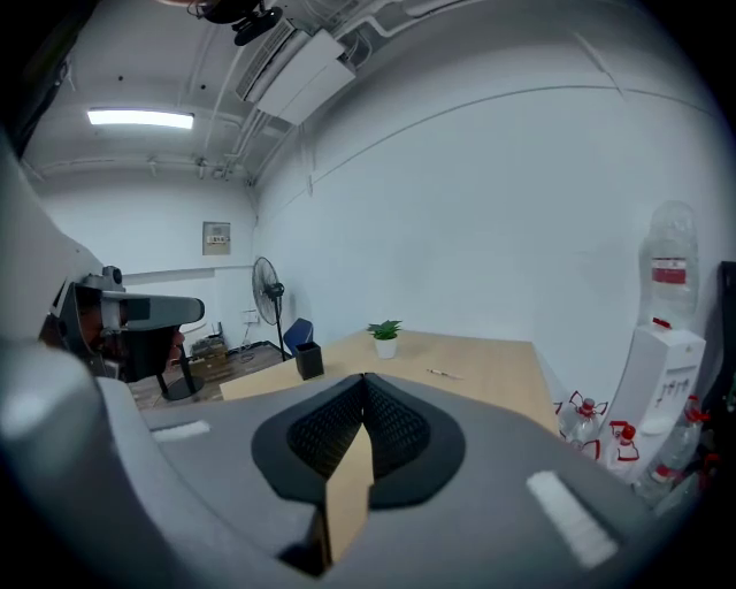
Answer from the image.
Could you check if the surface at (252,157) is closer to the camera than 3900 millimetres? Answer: Yes.
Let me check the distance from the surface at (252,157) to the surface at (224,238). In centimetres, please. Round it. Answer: 138 centimetres.
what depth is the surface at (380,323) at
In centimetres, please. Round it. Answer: 124 centimetres.
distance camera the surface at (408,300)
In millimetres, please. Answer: 1082 millimetres.
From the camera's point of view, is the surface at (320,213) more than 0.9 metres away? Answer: Yes.
